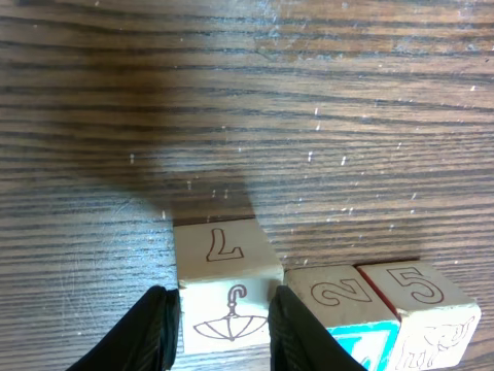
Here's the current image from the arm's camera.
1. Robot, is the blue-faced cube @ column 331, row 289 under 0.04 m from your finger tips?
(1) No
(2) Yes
(1)
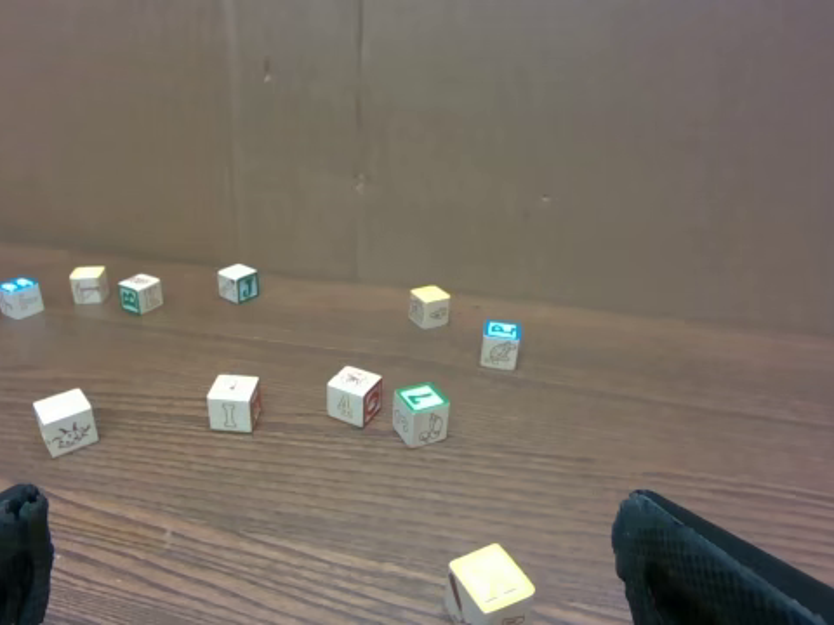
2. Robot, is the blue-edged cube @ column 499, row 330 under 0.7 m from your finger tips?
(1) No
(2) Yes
(2)
